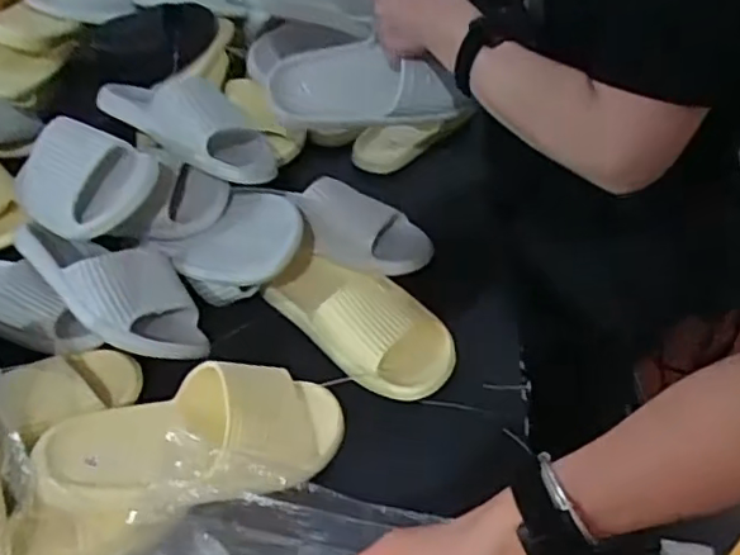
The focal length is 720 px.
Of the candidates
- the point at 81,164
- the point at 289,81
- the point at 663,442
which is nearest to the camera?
the point at 663,442

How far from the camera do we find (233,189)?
2.575 feet

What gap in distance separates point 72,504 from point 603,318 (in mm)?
588

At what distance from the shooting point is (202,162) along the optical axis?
77.4 centimetres

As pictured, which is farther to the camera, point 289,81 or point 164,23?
point 164,23

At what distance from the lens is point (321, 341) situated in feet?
2.353

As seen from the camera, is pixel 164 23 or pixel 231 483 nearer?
pixel 231 483

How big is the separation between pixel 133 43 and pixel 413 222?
49.8 centimetres

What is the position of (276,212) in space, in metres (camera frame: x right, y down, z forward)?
(-0.094, -0.066, 0.729)

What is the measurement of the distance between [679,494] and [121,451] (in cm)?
40.0

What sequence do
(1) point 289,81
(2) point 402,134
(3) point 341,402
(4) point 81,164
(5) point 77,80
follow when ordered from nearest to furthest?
(3) point 341,402 < (4) point 81,164 < (1) point 289,81 < (2) point 402,134 < (5) point 77,80

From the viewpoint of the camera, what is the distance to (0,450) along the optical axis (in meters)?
0.532

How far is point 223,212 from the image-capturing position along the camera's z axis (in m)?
0.787

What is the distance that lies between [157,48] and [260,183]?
0.351 meters

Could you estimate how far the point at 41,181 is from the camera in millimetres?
727

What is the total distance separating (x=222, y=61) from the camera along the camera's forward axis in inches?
38.68

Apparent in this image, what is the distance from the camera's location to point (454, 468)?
61.9cm

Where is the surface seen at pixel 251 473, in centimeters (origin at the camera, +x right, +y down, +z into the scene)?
(-9.2, 15.2, 56.0)

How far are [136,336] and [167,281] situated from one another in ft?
0.275

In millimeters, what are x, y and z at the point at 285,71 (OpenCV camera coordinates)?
(-94, -231, 811)

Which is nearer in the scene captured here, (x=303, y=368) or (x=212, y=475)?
(x=212, y=475)

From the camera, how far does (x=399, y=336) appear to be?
0.688 meters

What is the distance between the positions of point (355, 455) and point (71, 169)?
0.399 meters
